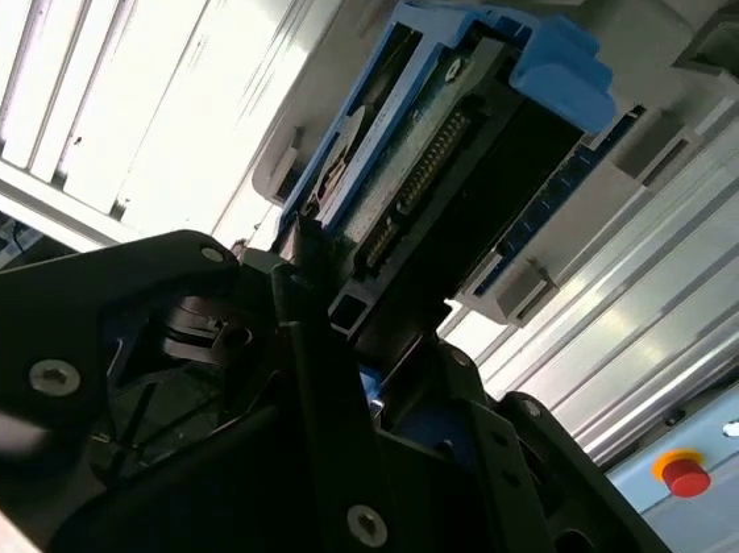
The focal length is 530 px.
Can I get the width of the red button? Somewhere near 2.6 centimeters.
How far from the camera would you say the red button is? Close to 38.7 centimeters.
